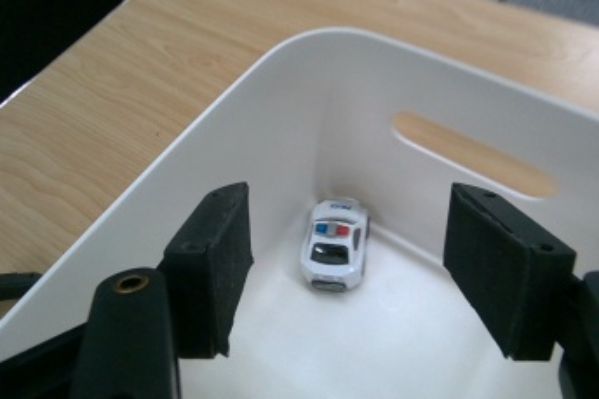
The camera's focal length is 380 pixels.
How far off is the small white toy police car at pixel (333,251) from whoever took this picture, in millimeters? Close to 247mm.
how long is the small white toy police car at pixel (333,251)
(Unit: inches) I make the small white toy police car at pixel (333,251) about 2.4in.
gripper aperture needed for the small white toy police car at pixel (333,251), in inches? About 1.5in across.
